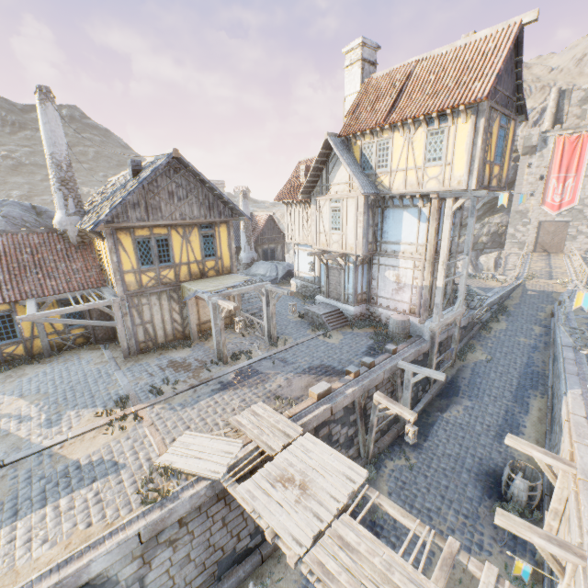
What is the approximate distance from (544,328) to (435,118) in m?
15.5

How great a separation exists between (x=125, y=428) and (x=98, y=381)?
3.75m

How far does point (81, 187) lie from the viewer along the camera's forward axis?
70.6 m

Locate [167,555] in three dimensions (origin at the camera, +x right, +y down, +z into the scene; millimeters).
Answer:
(-2939, 6081, 6840)

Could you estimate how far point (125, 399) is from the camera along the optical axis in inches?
402

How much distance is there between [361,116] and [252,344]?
12.5 metres

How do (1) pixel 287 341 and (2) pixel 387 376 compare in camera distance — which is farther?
(1) pixel 287 341

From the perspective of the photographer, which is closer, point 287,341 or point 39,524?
point 39,524

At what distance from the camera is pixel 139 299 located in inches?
528

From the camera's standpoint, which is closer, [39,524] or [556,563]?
[556,563]

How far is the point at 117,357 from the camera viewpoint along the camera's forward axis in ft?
44.8

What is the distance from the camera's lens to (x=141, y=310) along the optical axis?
1355cm

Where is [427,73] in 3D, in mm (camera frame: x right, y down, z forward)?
(5925, -9794, 13031)

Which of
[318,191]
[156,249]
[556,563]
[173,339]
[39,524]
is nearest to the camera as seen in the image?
[556,563]

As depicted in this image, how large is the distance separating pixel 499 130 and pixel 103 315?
64.3ft

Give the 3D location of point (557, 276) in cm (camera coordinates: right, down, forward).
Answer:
(2304, -157, 2573)

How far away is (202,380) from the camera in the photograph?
11516 mm

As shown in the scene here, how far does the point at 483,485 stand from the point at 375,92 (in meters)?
17.7

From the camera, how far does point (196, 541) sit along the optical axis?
7.27m

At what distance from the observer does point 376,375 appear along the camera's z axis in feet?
37.8

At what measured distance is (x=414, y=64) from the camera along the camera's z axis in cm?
1370

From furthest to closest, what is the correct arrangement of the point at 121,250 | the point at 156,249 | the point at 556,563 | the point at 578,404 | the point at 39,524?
the point at 156,249
the point at 121,250
the point at 578,404
the point at 39,524
the point at 556,563

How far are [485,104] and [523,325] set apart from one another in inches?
583
